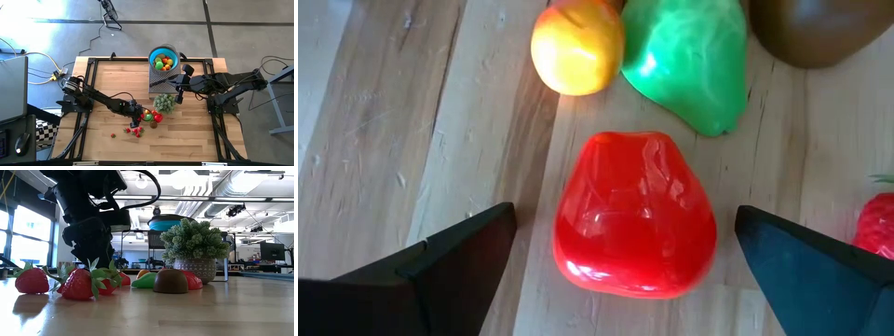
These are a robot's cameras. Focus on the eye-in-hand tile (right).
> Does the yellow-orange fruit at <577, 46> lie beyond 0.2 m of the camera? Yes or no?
no
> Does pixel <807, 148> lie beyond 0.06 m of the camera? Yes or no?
yes
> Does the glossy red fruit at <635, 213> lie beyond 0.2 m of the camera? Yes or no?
no
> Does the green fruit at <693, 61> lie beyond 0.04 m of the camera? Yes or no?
yes
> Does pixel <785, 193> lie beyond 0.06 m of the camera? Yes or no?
yes
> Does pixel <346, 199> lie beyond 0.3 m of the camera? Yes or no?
no
